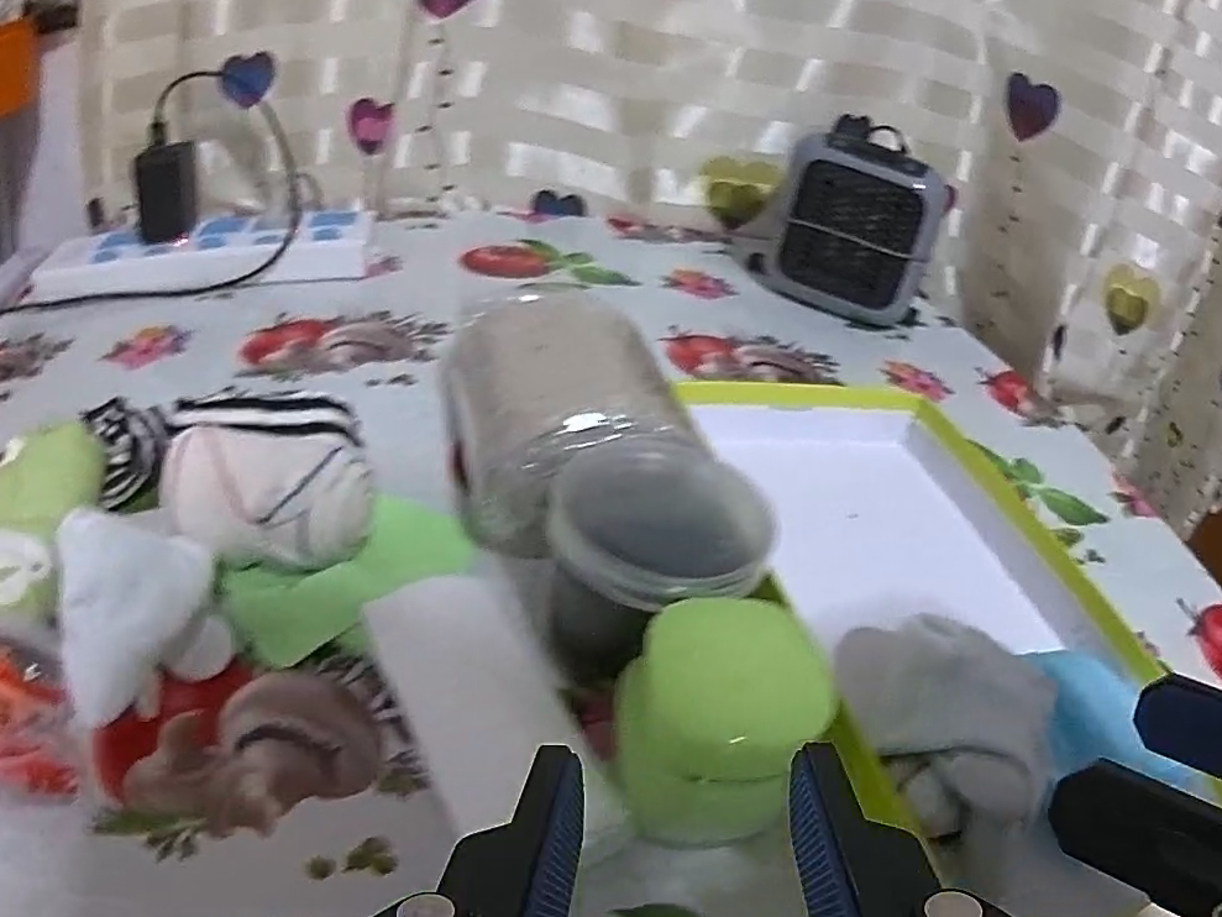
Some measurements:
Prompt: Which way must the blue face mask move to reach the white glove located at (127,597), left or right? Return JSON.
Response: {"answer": "left"}

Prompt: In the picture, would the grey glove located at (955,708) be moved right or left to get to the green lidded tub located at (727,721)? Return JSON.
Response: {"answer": "left"}

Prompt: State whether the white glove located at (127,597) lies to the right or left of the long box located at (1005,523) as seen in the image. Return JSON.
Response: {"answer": "left"}

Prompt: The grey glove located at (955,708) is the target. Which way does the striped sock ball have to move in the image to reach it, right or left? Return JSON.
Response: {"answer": "right"}

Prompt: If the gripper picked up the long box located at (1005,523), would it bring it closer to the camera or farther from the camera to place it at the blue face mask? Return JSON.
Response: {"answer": "closer"}

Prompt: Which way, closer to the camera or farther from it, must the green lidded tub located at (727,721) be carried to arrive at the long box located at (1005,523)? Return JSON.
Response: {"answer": "farther"}

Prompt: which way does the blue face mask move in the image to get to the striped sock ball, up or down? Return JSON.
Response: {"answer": "up"}

